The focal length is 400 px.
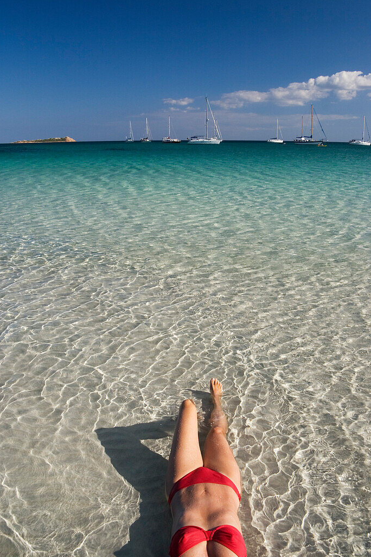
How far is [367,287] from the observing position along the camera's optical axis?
6509 millimetres

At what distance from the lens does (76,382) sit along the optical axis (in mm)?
4223

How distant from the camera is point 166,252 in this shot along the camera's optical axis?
8273 mm

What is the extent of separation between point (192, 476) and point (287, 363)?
2090 millimetres

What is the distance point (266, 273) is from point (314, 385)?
3.18m

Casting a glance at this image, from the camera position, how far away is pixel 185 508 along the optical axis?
8.49 ft

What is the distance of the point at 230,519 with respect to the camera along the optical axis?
247 centimetres

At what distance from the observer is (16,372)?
435 centimetres

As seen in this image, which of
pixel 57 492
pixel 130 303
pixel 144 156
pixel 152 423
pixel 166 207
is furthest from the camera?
pixel 144 156

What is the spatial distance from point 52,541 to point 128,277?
15.3 feet

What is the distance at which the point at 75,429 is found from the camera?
360 centimetres

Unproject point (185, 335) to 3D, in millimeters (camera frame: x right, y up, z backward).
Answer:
(-3, -731, -5116)

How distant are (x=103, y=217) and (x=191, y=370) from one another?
8.06 m

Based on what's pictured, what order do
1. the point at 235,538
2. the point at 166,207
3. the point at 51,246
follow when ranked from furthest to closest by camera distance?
the point at 166,207, the point at 51,246, the point at 235,538

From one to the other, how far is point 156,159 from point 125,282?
36.7 m

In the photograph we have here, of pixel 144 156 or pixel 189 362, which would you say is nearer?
pixel 189 362

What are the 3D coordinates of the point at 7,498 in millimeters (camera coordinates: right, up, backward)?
(-1288, -1595, -2933)

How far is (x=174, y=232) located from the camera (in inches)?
385

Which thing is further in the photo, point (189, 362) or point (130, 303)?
point (130, 303)

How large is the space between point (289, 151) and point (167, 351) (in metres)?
73.4

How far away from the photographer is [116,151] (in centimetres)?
6602

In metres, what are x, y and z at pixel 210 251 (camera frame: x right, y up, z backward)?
(0.51, 0.57, -8.30)
